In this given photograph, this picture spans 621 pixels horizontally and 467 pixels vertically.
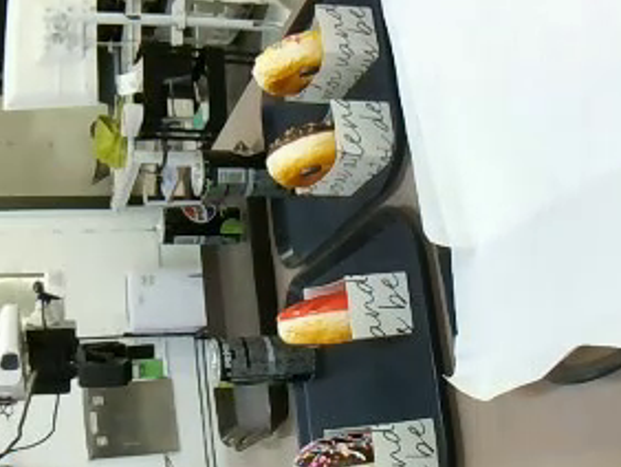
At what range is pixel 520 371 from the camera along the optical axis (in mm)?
453

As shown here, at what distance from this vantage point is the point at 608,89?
1.296ft

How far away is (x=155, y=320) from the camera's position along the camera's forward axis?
13.080 feet

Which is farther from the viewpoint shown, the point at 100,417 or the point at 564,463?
the point at 100,417

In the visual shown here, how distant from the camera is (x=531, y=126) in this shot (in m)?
0.46

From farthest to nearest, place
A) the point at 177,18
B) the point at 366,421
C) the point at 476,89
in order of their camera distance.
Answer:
the point at 177,18, the point at 366,421, the point at 476,89

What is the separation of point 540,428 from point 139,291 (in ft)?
11.96

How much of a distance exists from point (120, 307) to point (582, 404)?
3.69 m

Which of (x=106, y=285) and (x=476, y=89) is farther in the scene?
(x=106, y=285)

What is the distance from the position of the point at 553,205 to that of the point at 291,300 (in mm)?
506

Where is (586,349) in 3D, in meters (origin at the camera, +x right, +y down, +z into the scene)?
(0.152, 0.063, 0.419)

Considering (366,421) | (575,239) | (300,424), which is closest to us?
(575,239)

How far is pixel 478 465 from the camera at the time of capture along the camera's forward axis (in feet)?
1.82

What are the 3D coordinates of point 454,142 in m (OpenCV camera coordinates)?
(0.098, -0.063, 0.539)

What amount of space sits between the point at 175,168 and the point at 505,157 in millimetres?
2680

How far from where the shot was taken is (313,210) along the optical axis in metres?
0.86

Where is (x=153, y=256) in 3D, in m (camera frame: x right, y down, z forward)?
(-0.809, 0.112, 4.040)

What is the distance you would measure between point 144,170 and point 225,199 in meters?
2.12

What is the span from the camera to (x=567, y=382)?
42.8cm

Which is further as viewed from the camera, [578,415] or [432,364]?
[432,364]

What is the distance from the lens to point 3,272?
3770 millimetres

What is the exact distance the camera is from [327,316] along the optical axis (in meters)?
0.65

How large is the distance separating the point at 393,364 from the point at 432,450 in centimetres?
10.1
